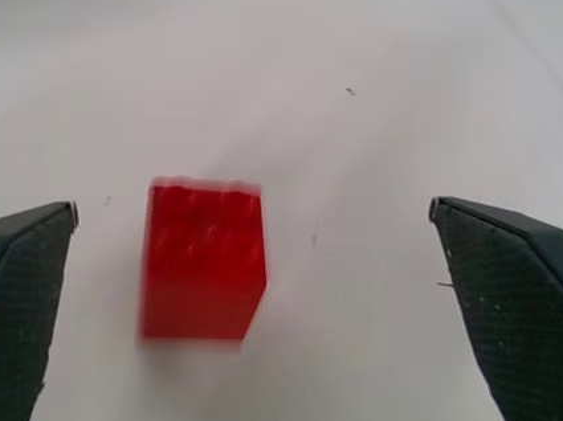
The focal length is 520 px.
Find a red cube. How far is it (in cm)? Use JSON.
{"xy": [203, 258], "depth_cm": 13.2}
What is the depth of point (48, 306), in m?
0.09
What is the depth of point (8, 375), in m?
0.07
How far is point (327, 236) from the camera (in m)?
0.18
